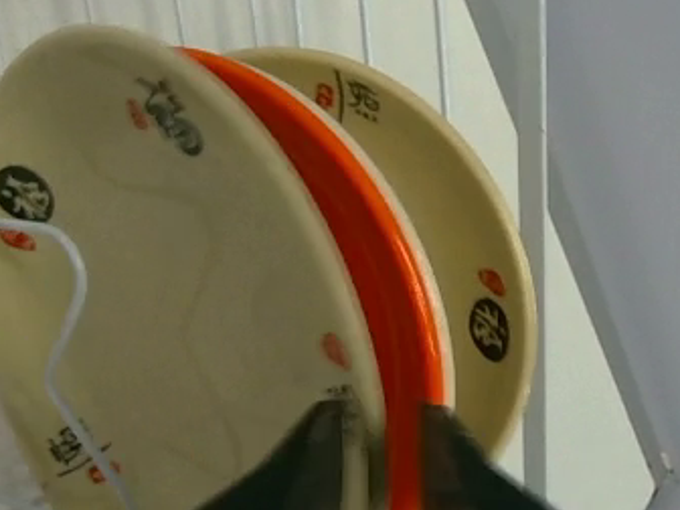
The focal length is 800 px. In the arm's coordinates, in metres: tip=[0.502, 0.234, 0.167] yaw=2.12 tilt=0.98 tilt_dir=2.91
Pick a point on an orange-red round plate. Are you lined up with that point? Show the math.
Orange-red round plate: at (389, 278)
Where the gripper would land if lowered straight down: (366, 411)
Offset right in the image ~ 0.020 m
Offset up in the image ~ 0.021 m
Image right, in the arm's axes = (cos(yaw), sin(yaw)) = (cos(2.12), sin(2.12)) = (-0.522, 0.853)
Image up, in the arm's axes = (-sin(yaw), cos(yaw)) = (-0.853, -0.522)
Move = offset right * image right + offset up * image up = 0.020 * (-0.522, 0.853) + 0.021 * (-0.853, -0.522) = (-0.028, 0.006) m
Target = tip + move = (0.502, 0.234) + (-0.028, 0.006) = (0.474, 0.240) m
Length of the move = sqrt((-0.028)**2 + 0.006**2) = 0.029 m
Lined up (within 0.02 m)? 0.029 >= 0.02, so no
